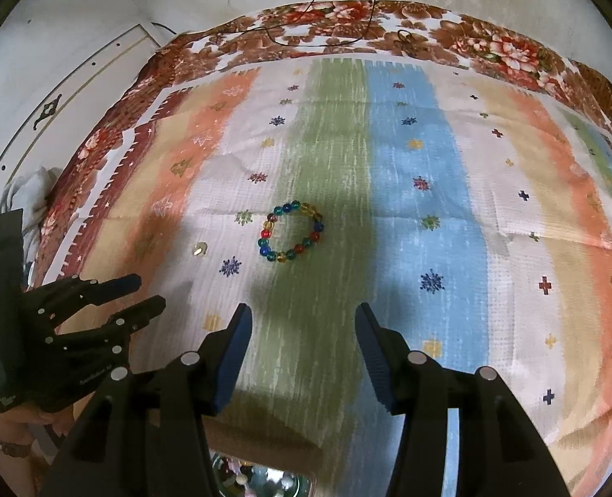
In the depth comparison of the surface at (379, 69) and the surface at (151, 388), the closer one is the surface at (151, 388).
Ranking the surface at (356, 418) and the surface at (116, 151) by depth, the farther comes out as the surface at (116, 151).
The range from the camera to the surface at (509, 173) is 0.236 meters.
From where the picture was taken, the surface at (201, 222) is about 0.274 meters away.
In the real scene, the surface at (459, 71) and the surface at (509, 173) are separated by 0.327 meters, point to point.
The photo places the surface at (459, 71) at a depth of 0.370 meters.
